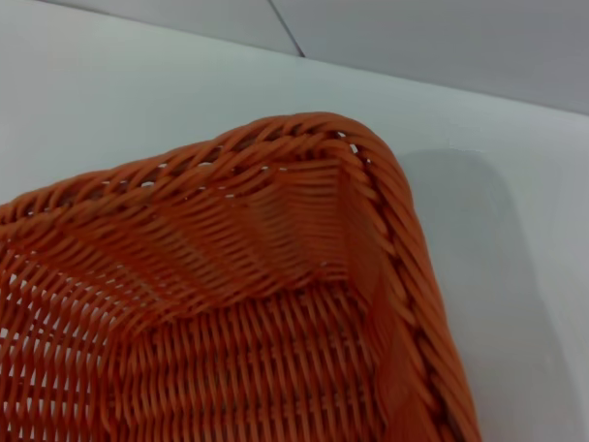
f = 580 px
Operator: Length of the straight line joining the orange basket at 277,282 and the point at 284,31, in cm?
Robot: Approx. 14.6cm
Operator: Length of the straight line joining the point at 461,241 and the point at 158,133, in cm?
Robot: Approx. 19.6cm
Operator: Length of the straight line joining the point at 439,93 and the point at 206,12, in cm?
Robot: Approx. 14.7cm
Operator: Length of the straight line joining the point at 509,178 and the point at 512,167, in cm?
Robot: Approx. 0.6cm
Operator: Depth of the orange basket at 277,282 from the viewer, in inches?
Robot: Approx. 10.6in
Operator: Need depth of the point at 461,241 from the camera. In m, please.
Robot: Approx. 0.269m
